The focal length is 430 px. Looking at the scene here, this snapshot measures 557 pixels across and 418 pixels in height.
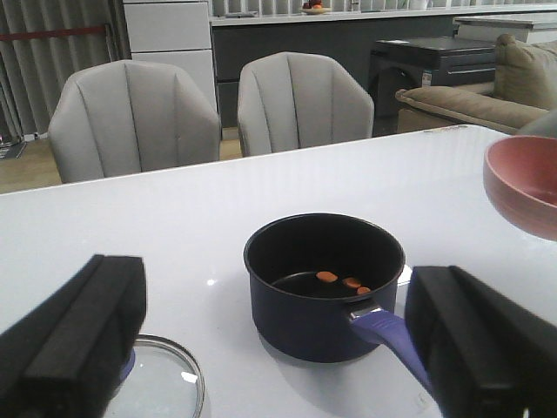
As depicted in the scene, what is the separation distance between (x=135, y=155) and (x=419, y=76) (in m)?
1.42

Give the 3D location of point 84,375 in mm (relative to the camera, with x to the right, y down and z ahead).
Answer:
(-32, 30, 70)

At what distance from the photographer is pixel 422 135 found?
3.552 ft

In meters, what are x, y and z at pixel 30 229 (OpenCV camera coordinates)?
(-0.401, 0.064, 0.695)

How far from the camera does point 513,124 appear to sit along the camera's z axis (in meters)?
1.44

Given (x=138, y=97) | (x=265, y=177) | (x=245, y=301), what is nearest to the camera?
(x=245, y=301)

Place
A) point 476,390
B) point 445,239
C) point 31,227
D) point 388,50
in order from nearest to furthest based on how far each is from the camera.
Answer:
point 476,390, point 445,239, point 31,227, point 388,50

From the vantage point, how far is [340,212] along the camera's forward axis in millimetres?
718

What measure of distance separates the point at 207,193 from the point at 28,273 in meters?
0.32

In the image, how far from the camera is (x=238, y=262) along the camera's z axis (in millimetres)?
590

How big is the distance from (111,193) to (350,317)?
58.3 centimetres

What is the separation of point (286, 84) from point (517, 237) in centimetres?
97.3

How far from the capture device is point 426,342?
0.300ft

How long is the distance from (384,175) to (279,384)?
1.785 ft

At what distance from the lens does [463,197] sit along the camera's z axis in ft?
2.50

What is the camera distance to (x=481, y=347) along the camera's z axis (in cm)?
7.7

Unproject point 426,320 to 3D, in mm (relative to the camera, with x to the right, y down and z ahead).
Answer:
(31, 28, 91)

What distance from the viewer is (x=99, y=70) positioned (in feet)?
4.26

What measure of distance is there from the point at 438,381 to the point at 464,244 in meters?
0.58

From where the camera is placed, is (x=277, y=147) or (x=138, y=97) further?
(x=277, y=147)

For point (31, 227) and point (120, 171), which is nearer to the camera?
point (31, 227)

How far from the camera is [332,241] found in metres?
0.53

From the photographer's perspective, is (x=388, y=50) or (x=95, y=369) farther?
(x=388, y=50)
